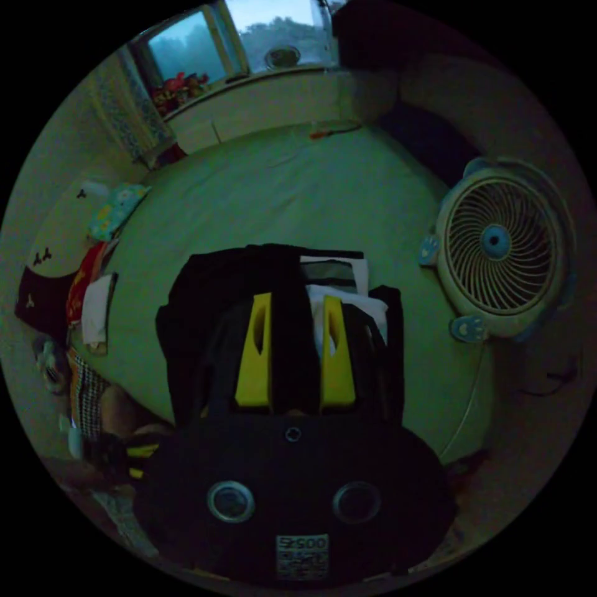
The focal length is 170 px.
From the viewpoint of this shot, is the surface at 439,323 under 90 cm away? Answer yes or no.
yes
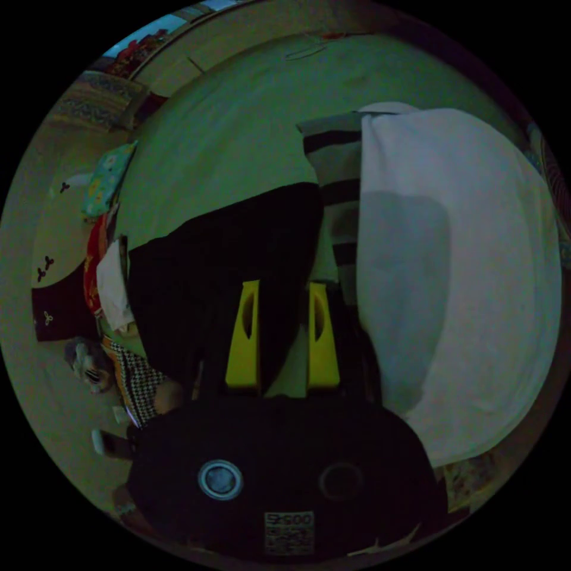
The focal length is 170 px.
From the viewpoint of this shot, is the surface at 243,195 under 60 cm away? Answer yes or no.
yes
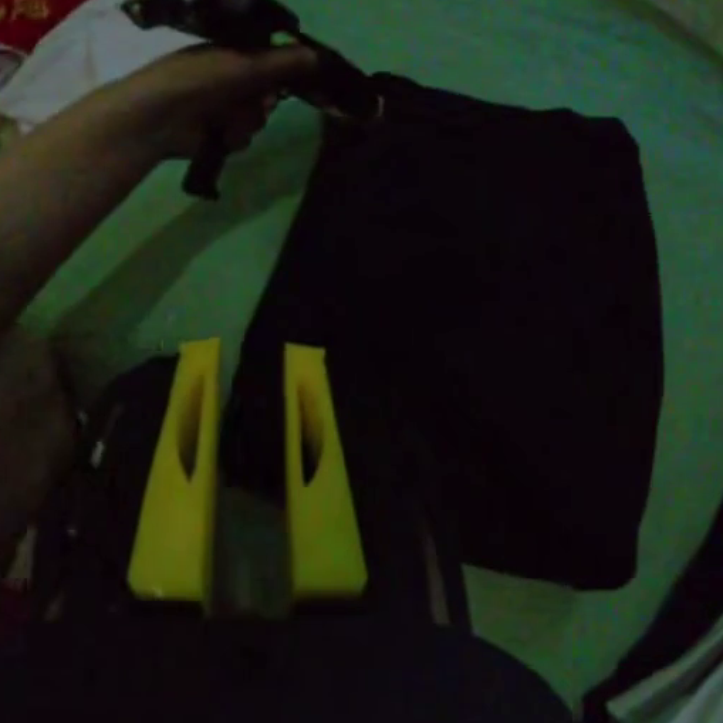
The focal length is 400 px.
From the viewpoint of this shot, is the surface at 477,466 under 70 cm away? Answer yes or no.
yes
